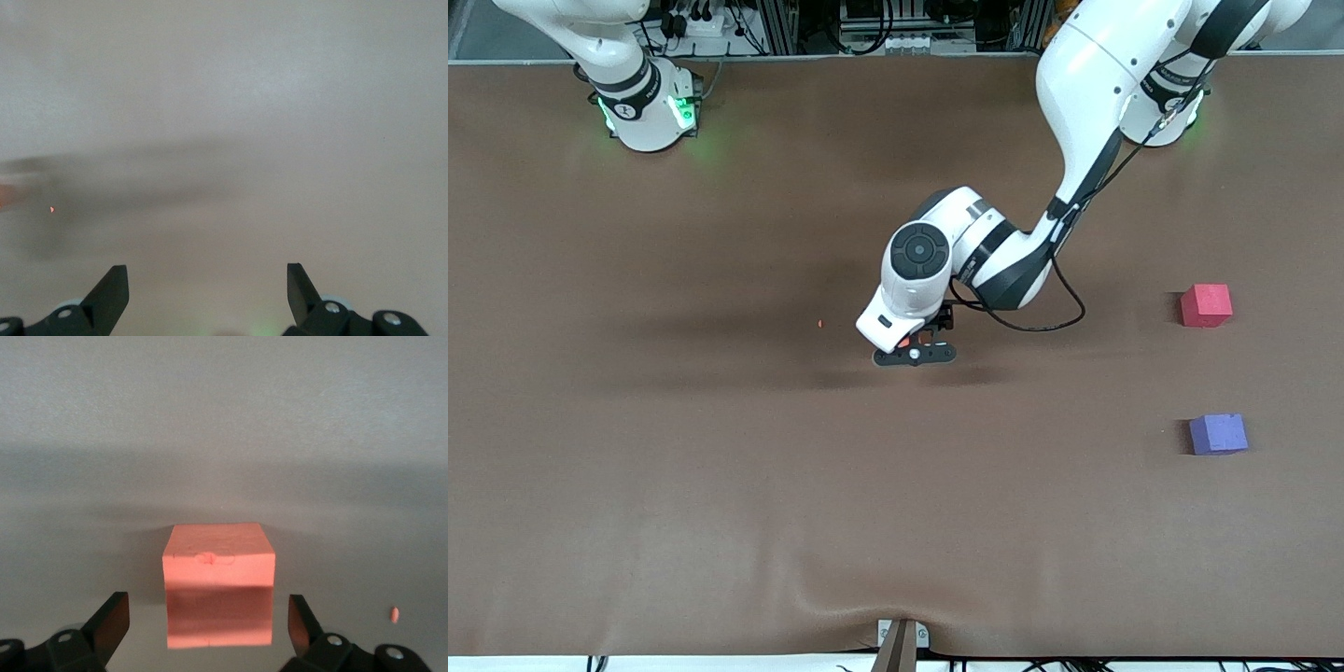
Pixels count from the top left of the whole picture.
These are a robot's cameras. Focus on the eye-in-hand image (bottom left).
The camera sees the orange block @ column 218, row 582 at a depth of 14.8 cm.
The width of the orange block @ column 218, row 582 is 6.0 cm.
